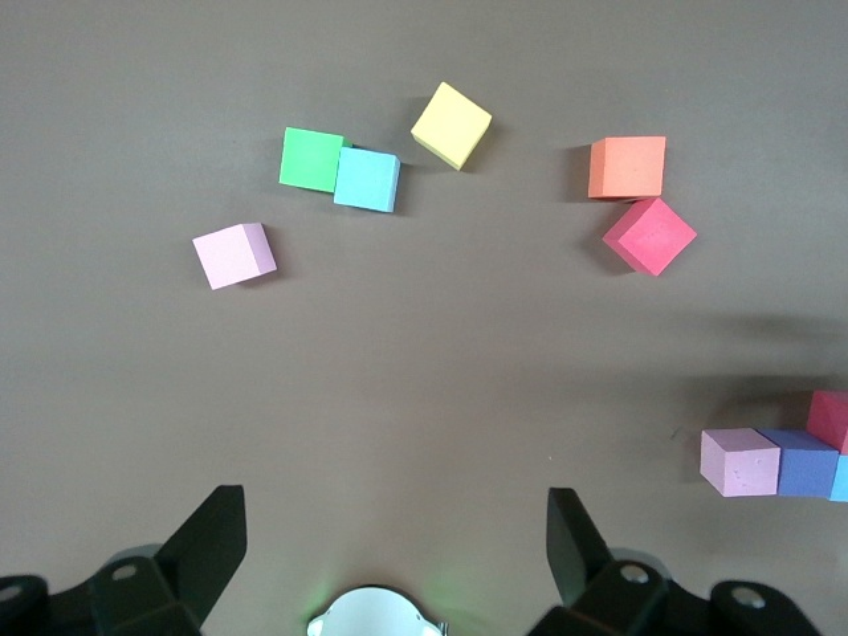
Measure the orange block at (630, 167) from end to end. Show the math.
True size ≈ 7.4 cm
Opposite edges: (590, 167), (663, 167)
Size in pixels = 663 - 590 = 73 px
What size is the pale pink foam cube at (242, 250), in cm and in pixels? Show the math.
True size ≈ 7.4 cm
Opposite edges: (203, 264), (266, 243)
Size in pixels = √((266 - 203)² + (264 - 243)²) = 66 px
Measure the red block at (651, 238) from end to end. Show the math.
True size ≈ 7.3 cm
Opposite edges: (625, 213), (673, 258)
Size in pixels = √((673 - 625)² + (258 - 213)²) = 66 px
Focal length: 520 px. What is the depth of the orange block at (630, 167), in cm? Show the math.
Depth = focal length × true size / size in pixels = 520 × 7.4 / 73 = 52.7 cm
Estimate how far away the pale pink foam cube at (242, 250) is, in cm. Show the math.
Depth = focal length × true size / size in pixels = 520 × 7.4 / 66 = 58.3 cm
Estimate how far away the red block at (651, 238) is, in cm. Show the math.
Depth = focal length × true size / size in pixels = 520 × 7.3 / 66 = 57.5 cm
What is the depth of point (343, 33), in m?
0.575
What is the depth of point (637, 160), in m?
0.534
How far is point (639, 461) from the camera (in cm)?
66.7
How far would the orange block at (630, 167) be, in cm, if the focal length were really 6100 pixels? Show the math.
Depth = focal length × true size / size in pixels = 6100 × 7.4 / 73 = 618.4 cm
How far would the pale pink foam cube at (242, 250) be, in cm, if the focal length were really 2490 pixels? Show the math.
Depth = focal length × true size / size in pixels = 2490 × 7.4 / 66 = 279.2 cm
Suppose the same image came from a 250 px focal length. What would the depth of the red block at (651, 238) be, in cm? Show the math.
Depth = focal length × true size / size in pixels = 250 × 7.3 / 66 = 27.7 cm
